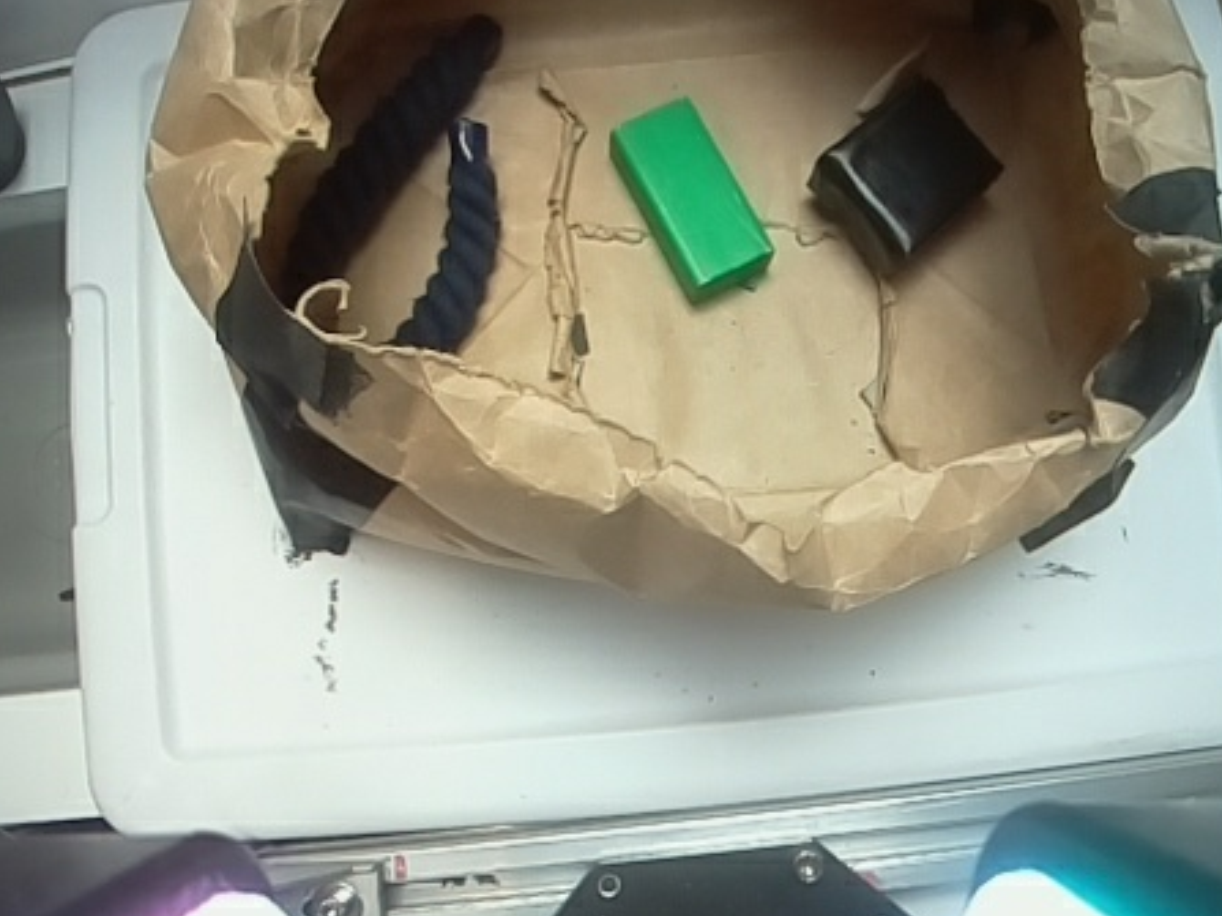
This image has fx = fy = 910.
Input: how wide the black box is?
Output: 4.9 cm
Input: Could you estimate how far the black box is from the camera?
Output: 27.6 cm
